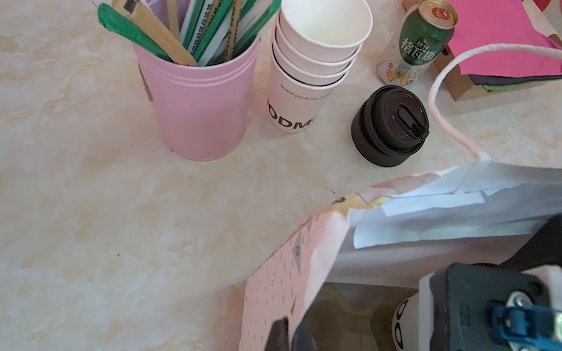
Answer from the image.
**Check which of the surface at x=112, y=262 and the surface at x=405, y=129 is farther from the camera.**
Of the surface at x=112, y=262 and the surface at x=405, y=129, the more distant from the viewpoint is the surface at x=405, y=129.

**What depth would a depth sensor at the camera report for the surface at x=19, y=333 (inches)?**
The depth of the surface at x=19, y=333 is 11.5 inches.

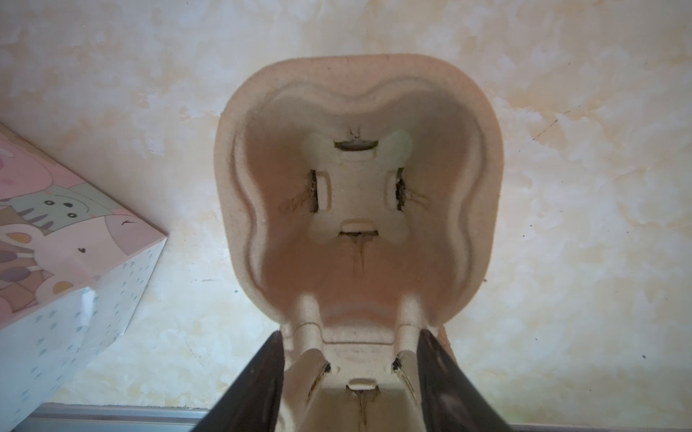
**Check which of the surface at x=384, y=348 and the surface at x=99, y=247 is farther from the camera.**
Of the surface at x=384, y=348 and the surface at x=99, y=247, the more distant from the viewpoint is the surface at x=99, y=247.

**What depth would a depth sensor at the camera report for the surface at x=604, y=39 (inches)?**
The depth of the surface at x=604, y=39 is 5.5 inches.

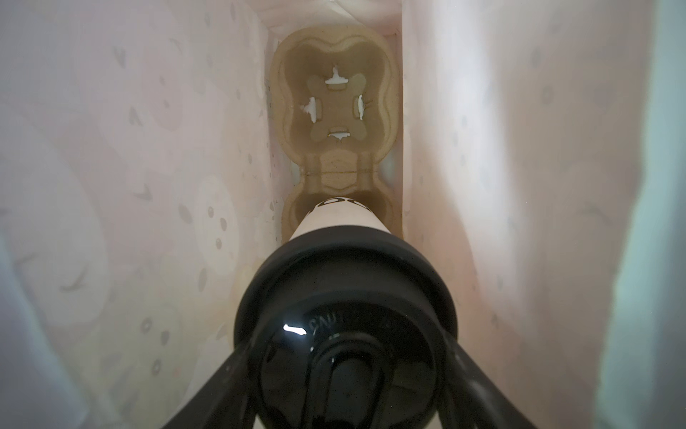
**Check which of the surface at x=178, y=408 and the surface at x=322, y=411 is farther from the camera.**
Of the surface at x=178, y=408 and the surface at x=322, y=411, the more distant from the viewpoint is the surface at x=178, y=408.

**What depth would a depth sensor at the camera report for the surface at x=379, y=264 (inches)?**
The depth of the surface at x=379, y=264 is 3.1 inches.

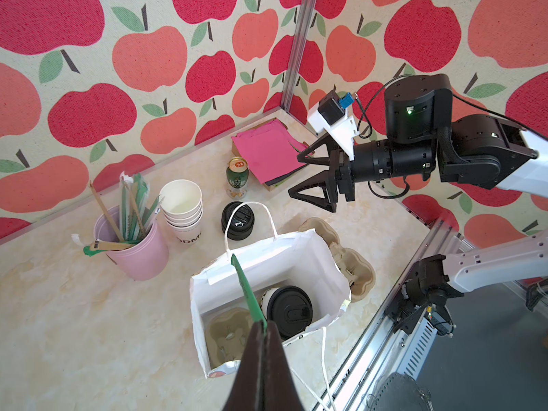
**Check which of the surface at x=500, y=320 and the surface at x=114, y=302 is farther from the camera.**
Of the surface at x=500, y=320 and the surface at x=114, y=302, the more distant from the viewpoint is the surface at x=500, y=320.

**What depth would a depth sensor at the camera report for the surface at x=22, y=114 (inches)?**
The depth of the surface at x=22, y=114 is 16.9 inches.

